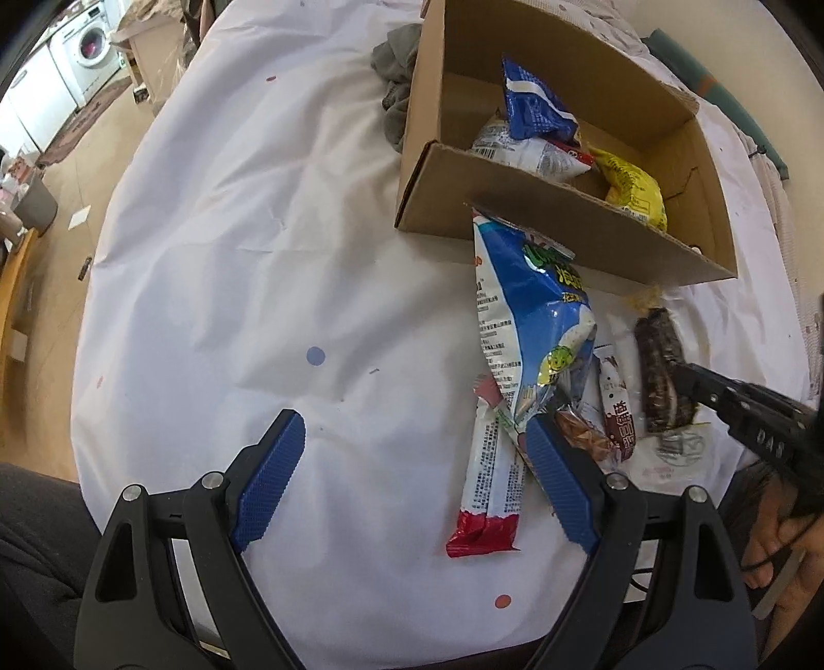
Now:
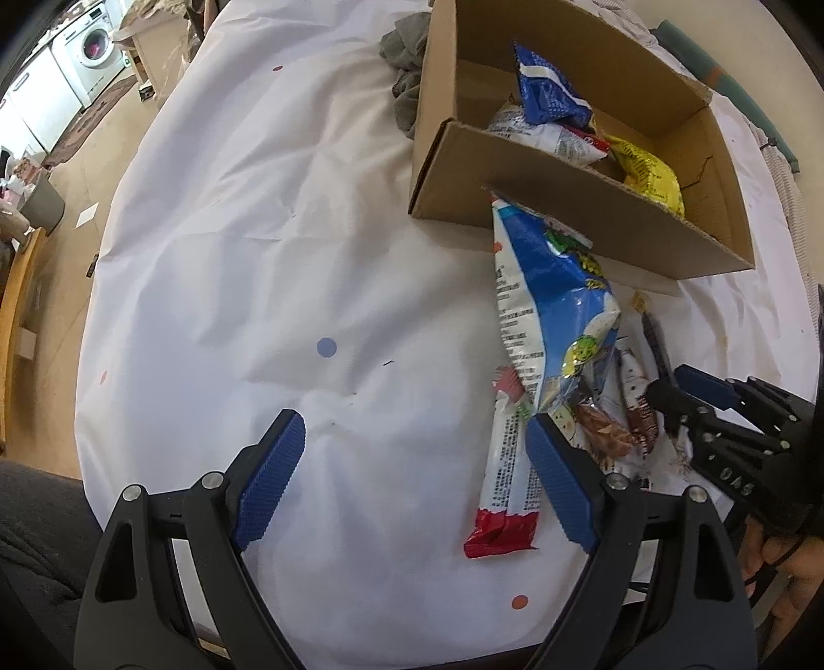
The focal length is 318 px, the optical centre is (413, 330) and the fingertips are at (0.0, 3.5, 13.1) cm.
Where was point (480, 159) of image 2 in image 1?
[463, 177]
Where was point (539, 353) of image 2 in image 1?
[517, 362]
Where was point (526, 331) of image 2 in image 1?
[504, 341]
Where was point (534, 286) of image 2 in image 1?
[511, 299]
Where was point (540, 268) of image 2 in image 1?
[518, 282]
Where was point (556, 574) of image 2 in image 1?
[538, 574]
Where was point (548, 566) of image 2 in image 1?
[529, 566]
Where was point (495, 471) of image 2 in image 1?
[475, 475]
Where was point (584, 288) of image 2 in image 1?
[560, 301]
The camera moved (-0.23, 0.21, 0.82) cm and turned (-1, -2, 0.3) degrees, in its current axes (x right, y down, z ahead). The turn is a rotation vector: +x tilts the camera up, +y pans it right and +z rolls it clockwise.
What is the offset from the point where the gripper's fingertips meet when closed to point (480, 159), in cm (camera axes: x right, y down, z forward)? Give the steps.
Same point in image 1: (463, 177)
Lens distortion: too large to triangulate
Depth by eye ≈ 11.7 cm
Right of the camera ≈ 2.8 cm
Down from the camera ≈ -7.1 cm
Offset = (right, down, depth) - fingertips = (2.8, -7.1, 11.7) - (0.0, 3.5, 13.1) = (2.8, -10.6, -1.4) cm
Would the fingertips close on that exact spot? no
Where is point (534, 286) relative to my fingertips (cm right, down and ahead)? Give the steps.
Same point in image 1: (511, 299)
Lens distortion: too large to triangulate
Depth by eye ≈ 13.4 cm
Right of the camera ≈ 5.4 cm
Down from the camera ≈ -2.0 cm
Offset = (right, down, depth) - fingertips = (5.4, -2.0, 13.4) - (0.0, 3.5, 13.1) = (5.4, -5.5, 0.3) cm
Would the fingertips close on that exact spot? no
